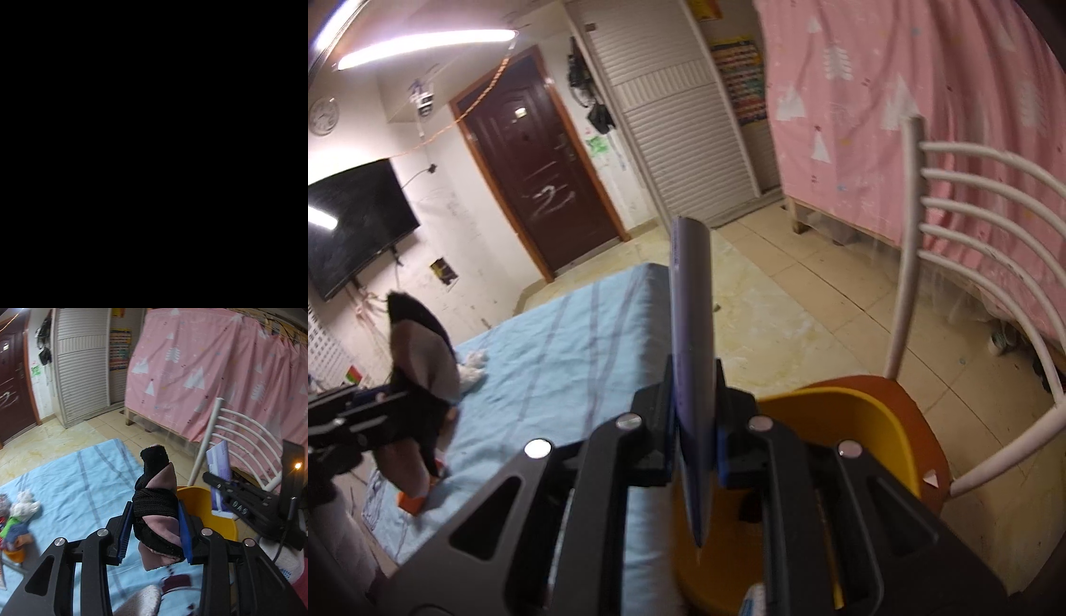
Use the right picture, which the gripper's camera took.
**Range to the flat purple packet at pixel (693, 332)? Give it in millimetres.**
83

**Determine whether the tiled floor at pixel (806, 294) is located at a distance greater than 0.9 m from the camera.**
yes

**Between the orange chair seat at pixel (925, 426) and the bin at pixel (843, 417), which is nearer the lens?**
bin

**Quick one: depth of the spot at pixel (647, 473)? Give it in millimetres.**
68

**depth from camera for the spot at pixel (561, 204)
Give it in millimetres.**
2301

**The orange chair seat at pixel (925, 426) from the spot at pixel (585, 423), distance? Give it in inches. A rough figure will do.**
19

